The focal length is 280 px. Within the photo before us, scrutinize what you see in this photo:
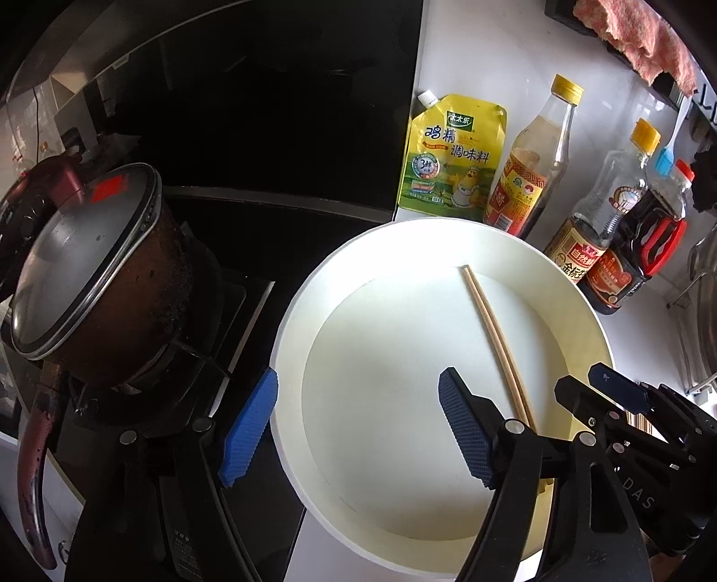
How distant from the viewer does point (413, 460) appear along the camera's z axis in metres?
0.180

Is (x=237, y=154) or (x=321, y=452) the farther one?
(x=237, y=154)

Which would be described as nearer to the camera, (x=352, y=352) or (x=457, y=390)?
(x=457, y=390)

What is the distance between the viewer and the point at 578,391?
113 millimetres

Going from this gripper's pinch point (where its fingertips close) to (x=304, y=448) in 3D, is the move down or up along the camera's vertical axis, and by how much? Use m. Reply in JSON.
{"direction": "down", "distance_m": 0.070}

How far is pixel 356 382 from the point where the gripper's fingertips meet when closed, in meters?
0.089

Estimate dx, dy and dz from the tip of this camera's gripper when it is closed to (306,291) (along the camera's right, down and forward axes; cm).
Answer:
(-3.7, -4.0, 6.2)

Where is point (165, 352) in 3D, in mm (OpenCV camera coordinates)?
(-181, 50, 208)

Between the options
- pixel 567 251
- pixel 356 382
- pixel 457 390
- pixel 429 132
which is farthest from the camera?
pixel 429 132

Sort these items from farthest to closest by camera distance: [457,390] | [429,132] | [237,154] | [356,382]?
[237,154] > [429,132] > [356,382] > [457,390]

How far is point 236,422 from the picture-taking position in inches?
3.01

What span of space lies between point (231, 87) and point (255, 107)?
0.148 feet

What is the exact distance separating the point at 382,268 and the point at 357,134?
15.6 centimetres

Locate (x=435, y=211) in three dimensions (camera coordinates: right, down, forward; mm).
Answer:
(107, -122, 360)

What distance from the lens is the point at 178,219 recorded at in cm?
35.8

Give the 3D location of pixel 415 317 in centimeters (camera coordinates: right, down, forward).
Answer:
(5.2, 1.7, 24.8)

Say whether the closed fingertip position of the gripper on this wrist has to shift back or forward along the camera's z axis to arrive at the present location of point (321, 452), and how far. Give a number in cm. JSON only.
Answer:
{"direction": "forward", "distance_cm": 5.1}

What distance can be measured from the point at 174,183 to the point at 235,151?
0.181 m

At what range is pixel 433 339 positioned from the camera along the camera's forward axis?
23.7 centimetres

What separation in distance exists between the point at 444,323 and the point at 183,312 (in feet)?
0.754

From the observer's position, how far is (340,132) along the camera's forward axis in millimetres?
269

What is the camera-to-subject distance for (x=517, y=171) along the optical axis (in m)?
0.229

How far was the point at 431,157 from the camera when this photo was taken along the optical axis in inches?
12.39

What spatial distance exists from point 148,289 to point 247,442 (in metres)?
0.137

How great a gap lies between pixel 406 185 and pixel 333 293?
21.2 centimetres

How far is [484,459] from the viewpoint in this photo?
0.067 m

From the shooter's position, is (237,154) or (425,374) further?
(237,154)
